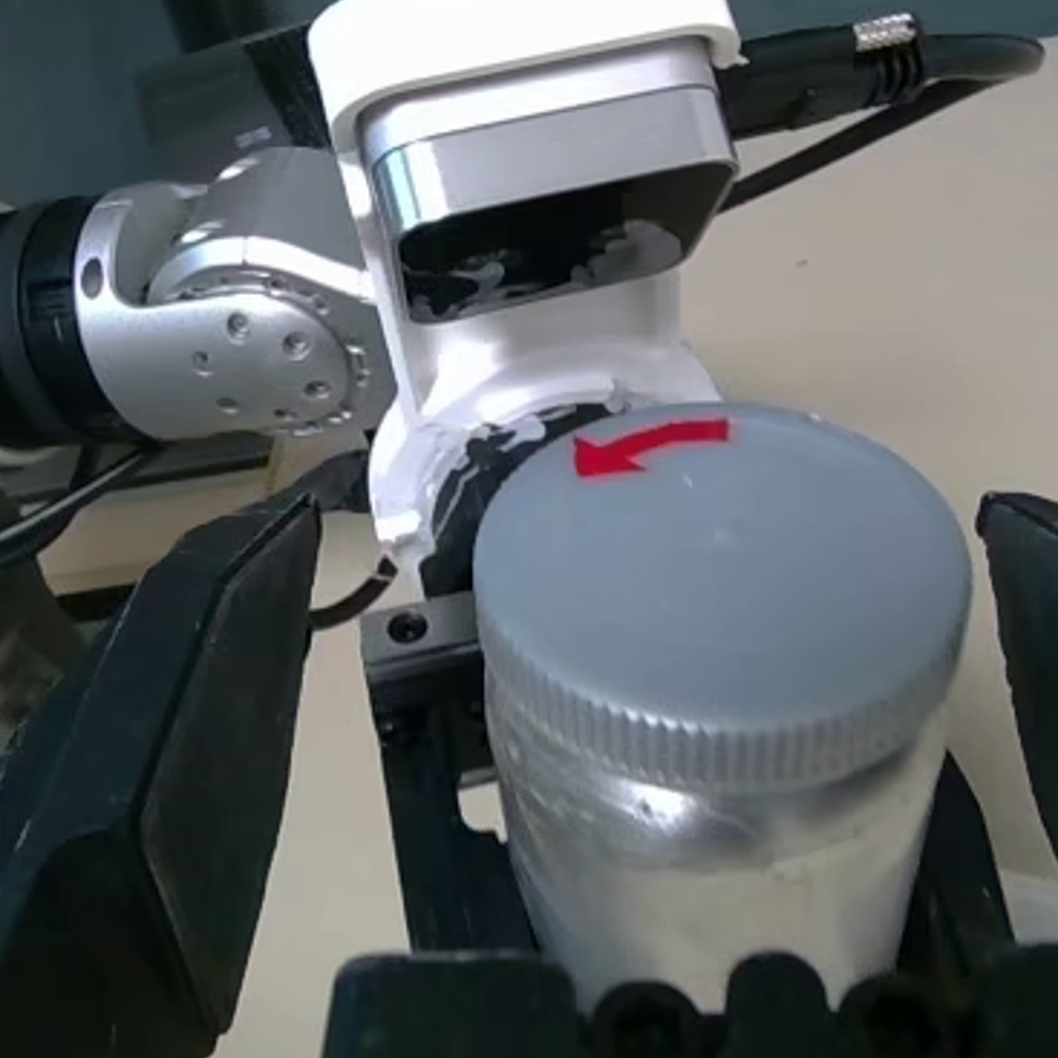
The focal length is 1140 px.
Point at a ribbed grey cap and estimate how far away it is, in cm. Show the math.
Pixel: (727, 615)
Endpoints: (477, 598), (970, 598)
Size in pixels = 970 - 477 = 493 px
Actual size ≈ 4.6 cm
Depth = focal length × actual size / size in pixels = 1140 × 4.6 / 493 = 10.6 cm
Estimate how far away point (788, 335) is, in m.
0.49
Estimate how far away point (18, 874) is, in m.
0.07
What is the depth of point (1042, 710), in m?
0.11
